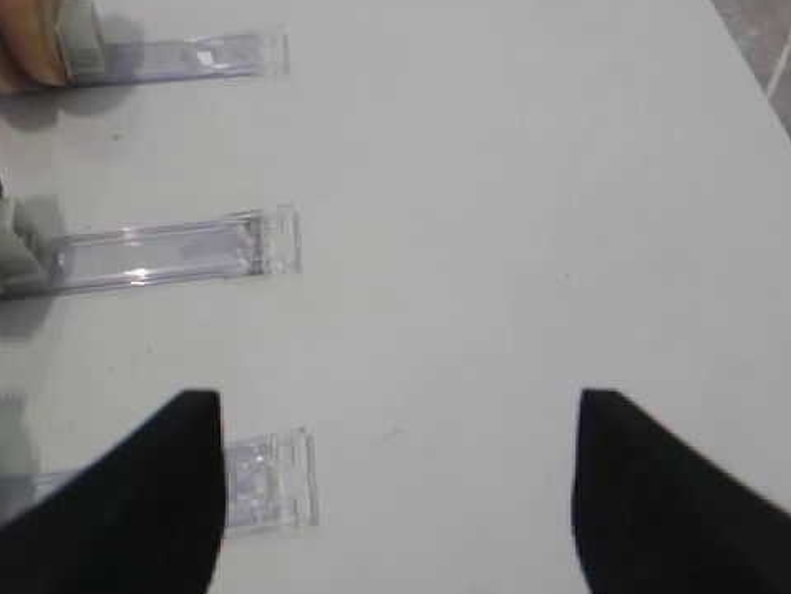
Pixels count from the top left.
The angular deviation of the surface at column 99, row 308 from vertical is 90°.
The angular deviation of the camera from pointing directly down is 35°.
